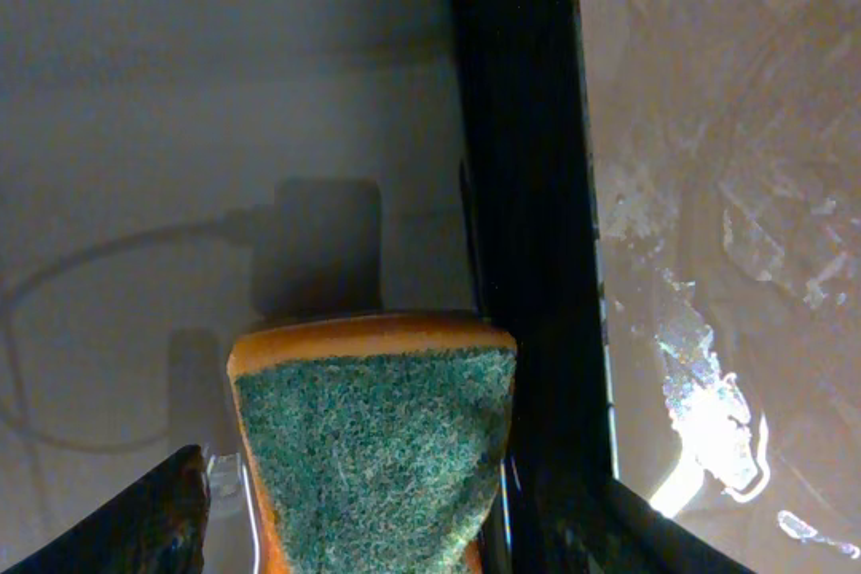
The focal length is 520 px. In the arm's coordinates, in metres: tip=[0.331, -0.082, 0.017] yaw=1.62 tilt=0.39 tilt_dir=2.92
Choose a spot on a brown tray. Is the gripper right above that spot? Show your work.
Brown tray: at (759, 239)
Spot straight below the gripper: (372, 471)
Error right in the picture ≈ 0.097 m
Error up in the picture ≈ 0.043 m
Picture right, in the arm's axes = (cos(yaw), sin(yaw)) = (cos(1.62), sin(1.62)) = (-0.049, 0.999)
Picture up, in the arm's axes = (-sin(yaw), cos(yaw)) = (-0.999, -0.049)
Move = error right · picture right + error up · picture up = 0.097 · (-0.049, 0.999) + 0.043 · (-0.999, -0.049) = (-0.048, 0.095) m
Goal = tip + move = (0.331, -0.082) + (-0.048, 0.095) = (0.283, 0.013) m
Distance to move = √((-0.048)² + 0.095²) = 0.106 m
Lined up (within 0.02 m)? 0.106 ≥ 0.02, so no
